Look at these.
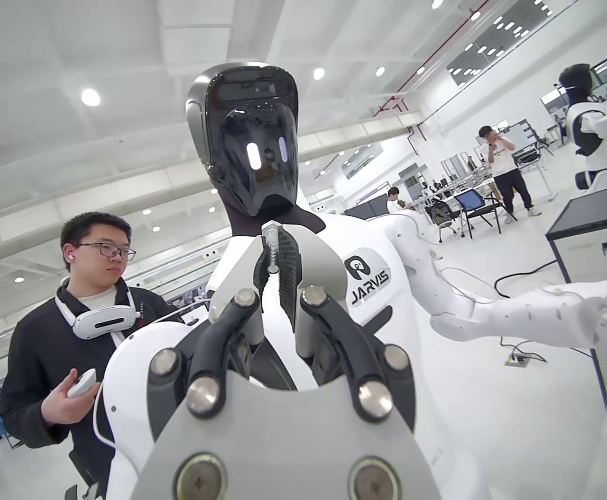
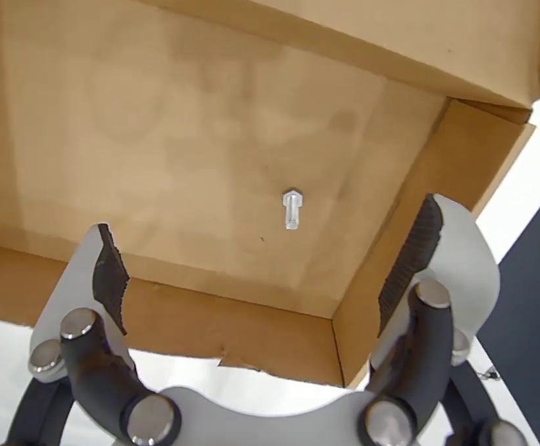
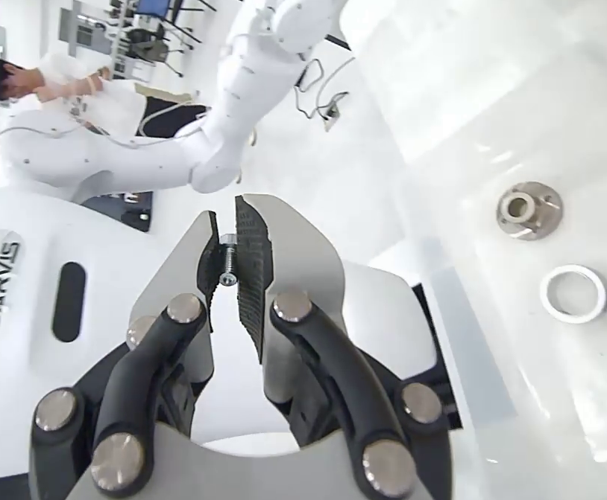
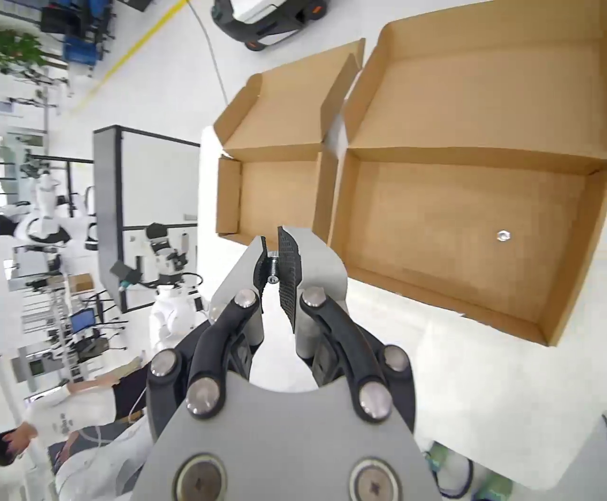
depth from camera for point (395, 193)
About 1.3 ft

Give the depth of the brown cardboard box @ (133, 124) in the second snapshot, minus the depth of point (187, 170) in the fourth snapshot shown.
-2.5 ft

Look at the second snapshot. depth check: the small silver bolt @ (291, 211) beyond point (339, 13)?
Yep

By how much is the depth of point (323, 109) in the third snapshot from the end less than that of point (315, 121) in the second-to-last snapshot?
5.5 ft

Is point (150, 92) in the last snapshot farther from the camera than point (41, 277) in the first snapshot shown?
Nope

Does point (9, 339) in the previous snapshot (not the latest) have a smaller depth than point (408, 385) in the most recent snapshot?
Nope

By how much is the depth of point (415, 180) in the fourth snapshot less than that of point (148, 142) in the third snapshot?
0.5 ft

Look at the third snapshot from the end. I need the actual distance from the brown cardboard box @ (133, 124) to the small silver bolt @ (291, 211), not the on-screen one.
About 0.4 ft

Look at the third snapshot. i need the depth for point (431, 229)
About 1.5 ft

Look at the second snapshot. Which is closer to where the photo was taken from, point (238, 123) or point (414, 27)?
Point (414, 27)

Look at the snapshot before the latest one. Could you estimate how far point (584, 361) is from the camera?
About 1.1 ft

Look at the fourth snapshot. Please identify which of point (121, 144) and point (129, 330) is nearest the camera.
Point (121, 144)

